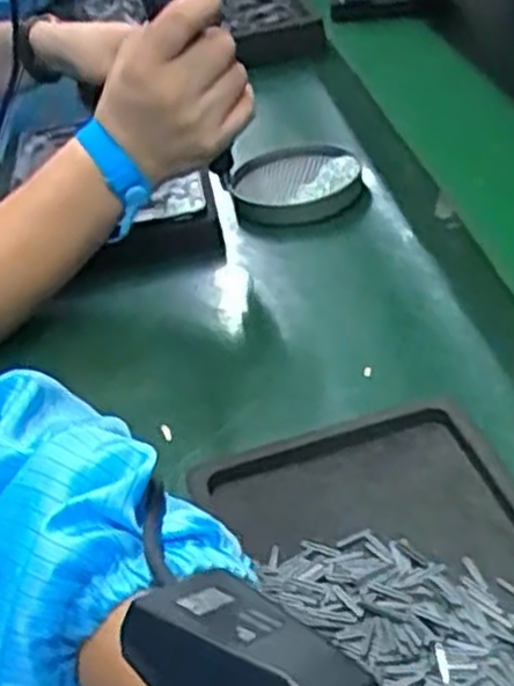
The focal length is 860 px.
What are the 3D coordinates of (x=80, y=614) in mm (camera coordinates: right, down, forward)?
(-52, 80, 254)

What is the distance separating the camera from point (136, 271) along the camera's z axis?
27.74 inches

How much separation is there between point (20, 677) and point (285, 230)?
1.690 ft

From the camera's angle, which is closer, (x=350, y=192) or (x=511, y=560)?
(x=511, y=560)

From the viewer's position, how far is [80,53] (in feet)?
3.149

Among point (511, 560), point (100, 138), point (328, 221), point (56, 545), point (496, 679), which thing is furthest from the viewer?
point (328, 221)

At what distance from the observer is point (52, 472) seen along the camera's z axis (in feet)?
0.897

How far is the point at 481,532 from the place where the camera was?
16.11 inches

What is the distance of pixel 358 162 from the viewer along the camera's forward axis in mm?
753

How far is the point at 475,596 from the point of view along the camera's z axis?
0.371m

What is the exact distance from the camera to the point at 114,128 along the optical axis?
62.7cm

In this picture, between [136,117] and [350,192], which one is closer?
[136,117]

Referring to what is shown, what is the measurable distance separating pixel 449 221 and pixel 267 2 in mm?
606

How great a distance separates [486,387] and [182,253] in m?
0.290

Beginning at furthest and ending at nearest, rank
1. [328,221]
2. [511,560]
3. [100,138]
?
[328,221], [100,138], [511,560]

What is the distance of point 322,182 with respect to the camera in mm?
751

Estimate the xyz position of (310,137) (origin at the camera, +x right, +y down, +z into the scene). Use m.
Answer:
(0.052, -0.191, 0.833)

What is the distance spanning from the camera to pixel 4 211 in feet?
2.142

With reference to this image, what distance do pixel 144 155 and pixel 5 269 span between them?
0.444ft

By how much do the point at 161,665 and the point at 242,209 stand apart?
1.887 ft

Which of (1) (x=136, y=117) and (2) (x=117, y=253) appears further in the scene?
(2) (x=117, y=253)

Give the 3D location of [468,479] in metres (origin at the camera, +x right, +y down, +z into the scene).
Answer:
(0.109, 0.070, 0.436)

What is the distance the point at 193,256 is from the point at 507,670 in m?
0.438
